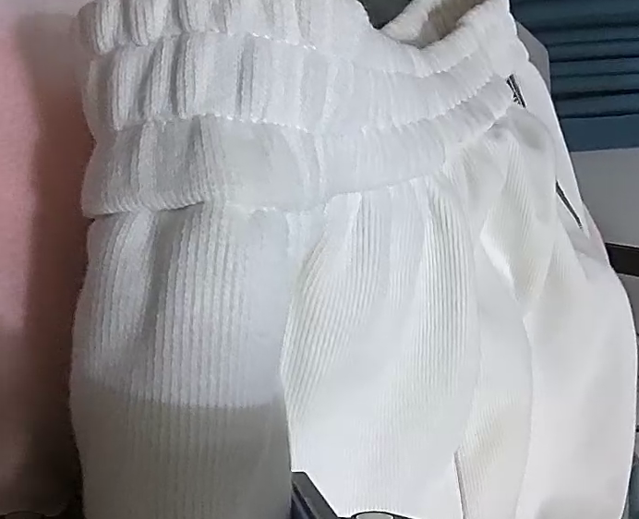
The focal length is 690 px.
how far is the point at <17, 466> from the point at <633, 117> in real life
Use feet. 6.2 feet.
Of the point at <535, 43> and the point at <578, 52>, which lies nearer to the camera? The point at <535, 43>.
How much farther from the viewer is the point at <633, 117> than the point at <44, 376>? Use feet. 5.2 feet.
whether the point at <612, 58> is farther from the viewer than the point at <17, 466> Yes.
